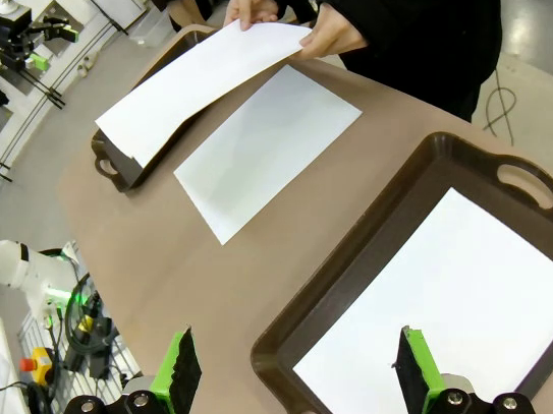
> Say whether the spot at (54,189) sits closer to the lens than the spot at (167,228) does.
no
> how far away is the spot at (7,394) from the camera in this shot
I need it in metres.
0.81 m
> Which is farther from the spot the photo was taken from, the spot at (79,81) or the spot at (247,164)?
the spot at (79,81)
